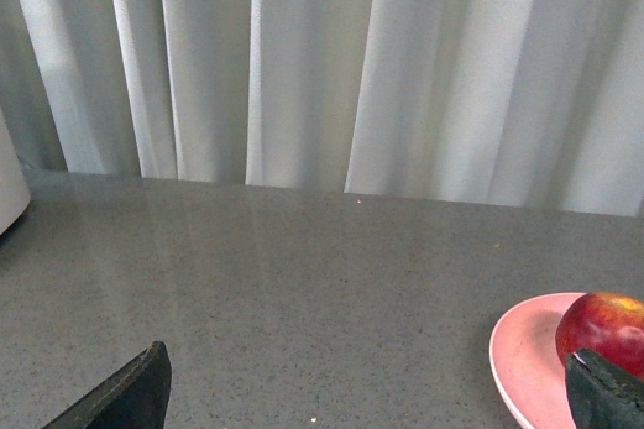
> What about the apple, within 80 cm of the jaw tips?
Yep.
> Relative to my fingertips, how far to the side is the plate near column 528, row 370 in cm? Tell me briefly.
17.4 cm to the right, approximately.
> Along the approach direction, how far must the gripper still advance to reach the plate in cm? Tell me briefly.
The plate: 24.4 cm.
> From the gripper's perspective, how far above or below its aim is the plate in cm? Tell me briefly.
It's 22.7 cm down.
